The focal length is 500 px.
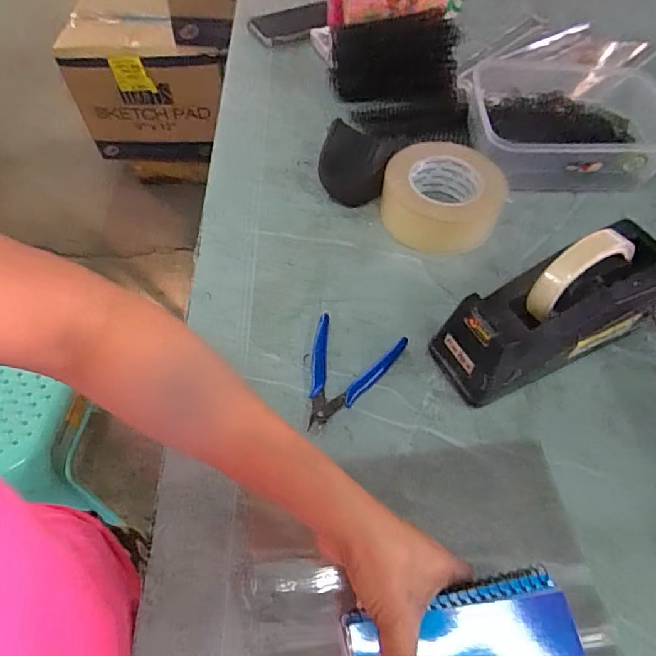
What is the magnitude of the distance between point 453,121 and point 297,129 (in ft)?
0.714

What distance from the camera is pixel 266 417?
0.296 metres

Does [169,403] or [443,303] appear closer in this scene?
[169,403]

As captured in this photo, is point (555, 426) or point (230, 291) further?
point (230, 291)

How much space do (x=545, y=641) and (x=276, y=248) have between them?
1.389 ft

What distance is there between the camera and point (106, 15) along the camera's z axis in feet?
5.303

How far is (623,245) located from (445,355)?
168 mm

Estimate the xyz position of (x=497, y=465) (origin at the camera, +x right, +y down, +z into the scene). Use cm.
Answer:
(14.6, 11.9, 42.8)

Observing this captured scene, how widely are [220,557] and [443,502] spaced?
0.184 metres

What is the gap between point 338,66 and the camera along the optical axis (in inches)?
28.76

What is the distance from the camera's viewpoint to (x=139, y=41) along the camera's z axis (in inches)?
58.18

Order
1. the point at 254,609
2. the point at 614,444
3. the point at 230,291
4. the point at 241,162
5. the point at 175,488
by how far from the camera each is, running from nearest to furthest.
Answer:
the point at 254,609 → the point at 175,488 → the point at 614,444 → the point at 230,291 → the point at 241,162

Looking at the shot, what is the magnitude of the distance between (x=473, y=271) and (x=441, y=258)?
0.124ft

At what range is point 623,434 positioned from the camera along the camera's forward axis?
17.96 inches

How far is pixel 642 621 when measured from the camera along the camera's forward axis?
367 mm

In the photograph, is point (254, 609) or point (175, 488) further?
point (175, 488)

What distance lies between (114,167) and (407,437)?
71.00 inches

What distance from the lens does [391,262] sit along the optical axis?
55.9 centimetres

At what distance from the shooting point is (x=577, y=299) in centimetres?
42.9

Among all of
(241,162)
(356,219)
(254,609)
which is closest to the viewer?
(254,609)

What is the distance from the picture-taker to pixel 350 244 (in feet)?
1.859

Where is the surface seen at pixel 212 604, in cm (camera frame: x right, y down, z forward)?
(-8.6, 20.5, 35.7)

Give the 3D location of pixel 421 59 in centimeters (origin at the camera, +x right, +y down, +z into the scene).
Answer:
(13.2, -38.3, 73.2)
